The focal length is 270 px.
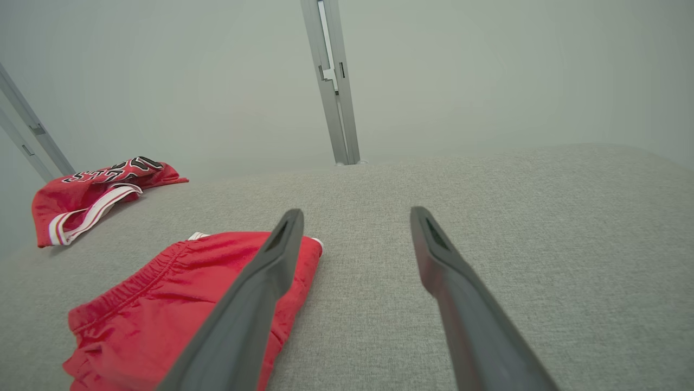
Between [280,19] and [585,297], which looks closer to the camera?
[585,297]

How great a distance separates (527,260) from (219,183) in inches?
18.34

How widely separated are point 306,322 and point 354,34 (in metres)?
0.613

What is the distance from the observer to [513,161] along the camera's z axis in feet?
1.271

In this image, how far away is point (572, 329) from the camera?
0.177 meters

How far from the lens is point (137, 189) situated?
0.478 meters

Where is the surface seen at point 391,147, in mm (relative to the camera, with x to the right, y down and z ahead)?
(124, -126, 740)

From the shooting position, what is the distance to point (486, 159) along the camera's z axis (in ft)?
1.321

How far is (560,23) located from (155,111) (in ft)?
3.410

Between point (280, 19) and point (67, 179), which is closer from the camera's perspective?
point (67, 179)

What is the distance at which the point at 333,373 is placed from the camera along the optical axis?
18.1cm

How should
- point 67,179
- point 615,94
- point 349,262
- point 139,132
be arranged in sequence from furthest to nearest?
point 139,132 → point 615,94 → point 67,179 → point 349,262

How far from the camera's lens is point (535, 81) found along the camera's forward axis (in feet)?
1.996

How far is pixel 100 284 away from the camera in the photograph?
0.291 meters

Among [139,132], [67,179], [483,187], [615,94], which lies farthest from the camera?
[139,132]

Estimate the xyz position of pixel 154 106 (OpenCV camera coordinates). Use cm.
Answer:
(-55.9, -25.1, 76.0)

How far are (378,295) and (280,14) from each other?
2.131ft

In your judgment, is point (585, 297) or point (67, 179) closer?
point (585, 297)

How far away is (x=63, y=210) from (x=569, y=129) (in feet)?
3.448

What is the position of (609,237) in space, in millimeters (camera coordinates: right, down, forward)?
(241, 40, 237)

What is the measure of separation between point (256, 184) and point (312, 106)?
0.342 m

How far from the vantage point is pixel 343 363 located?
0.185 m

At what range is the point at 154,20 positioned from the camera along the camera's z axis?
64.1 cm
